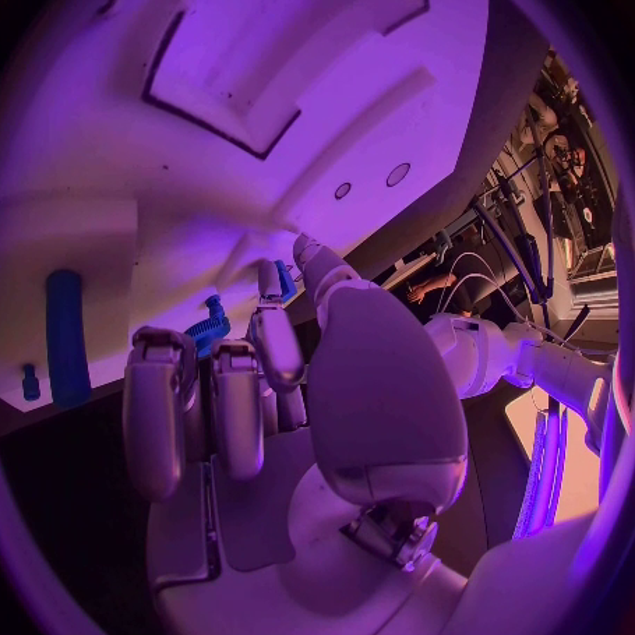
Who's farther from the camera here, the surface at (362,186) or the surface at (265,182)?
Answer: surface at (362,186)
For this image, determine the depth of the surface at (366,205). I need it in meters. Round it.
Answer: 0.14
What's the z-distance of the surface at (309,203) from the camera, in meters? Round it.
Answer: 0.10
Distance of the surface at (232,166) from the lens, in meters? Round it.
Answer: 0.06
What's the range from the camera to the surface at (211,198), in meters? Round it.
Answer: 0.07
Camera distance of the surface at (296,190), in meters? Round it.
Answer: 0.09
